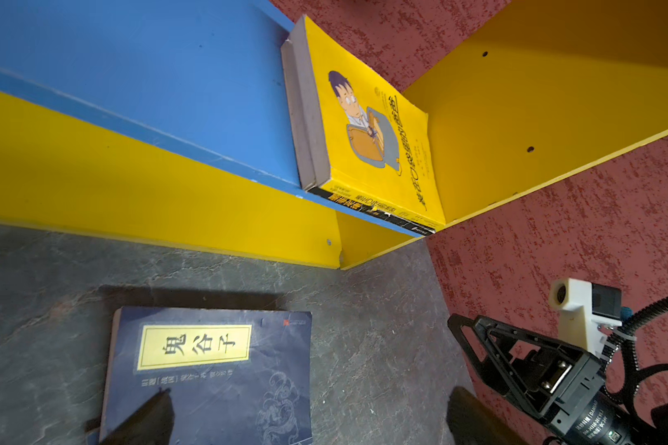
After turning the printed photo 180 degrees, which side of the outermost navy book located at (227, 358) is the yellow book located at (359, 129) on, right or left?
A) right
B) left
B
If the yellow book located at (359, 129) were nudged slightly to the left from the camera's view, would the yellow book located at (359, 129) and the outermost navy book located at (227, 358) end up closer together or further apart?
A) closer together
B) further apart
A
